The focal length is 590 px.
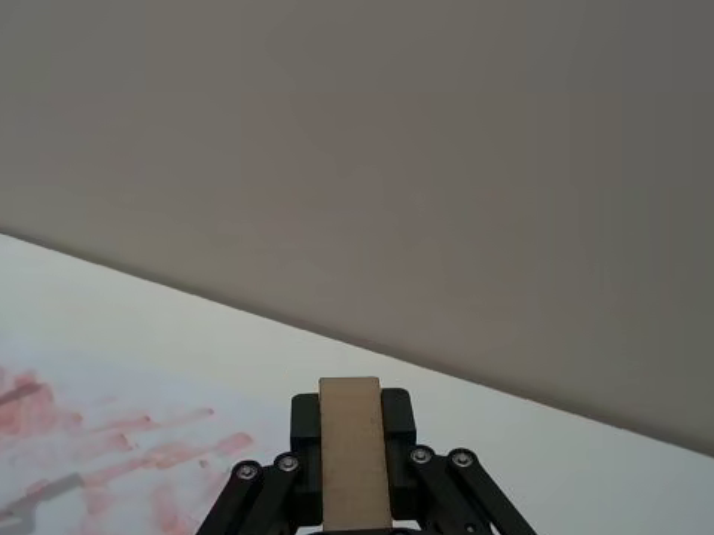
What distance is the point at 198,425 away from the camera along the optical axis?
1.152ft

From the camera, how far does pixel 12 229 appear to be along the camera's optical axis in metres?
0.515

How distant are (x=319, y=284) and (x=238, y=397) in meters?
0.110

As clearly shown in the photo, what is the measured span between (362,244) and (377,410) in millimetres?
265

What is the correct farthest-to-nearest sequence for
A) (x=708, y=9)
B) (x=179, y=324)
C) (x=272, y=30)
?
(x=179, y=324)
(x=272, y=30)
(x=708, y=9)

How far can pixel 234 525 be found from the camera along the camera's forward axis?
0.416ft

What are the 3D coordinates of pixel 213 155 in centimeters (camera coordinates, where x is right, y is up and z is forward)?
(-10.5, 8.2, 42.1)

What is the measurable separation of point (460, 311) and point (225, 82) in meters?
0.227

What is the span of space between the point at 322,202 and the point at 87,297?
0.631 feet

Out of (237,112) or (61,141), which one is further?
(61,141)

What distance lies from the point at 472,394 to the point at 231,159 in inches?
9.30

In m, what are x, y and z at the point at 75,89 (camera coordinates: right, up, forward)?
(-0.215, 0.135, 0.433)

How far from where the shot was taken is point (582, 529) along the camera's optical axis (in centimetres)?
32.8

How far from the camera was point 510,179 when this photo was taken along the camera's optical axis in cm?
36.4

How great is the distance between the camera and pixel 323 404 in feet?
0.520

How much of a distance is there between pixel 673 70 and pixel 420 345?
240mm

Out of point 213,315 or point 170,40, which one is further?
point 213,315

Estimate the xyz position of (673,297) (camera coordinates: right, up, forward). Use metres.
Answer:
(0.196, -0.019, 0.368)

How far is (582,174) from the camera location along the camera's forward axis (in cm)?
35.0

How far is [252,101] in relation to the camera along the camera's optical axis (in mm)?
392

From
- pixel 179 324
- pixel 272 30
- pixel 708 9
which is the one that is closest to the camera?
pixel 708 9

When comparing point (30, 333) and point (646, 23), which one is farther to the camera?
point (30, 333)

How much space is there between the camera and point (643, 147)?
0.333 meters
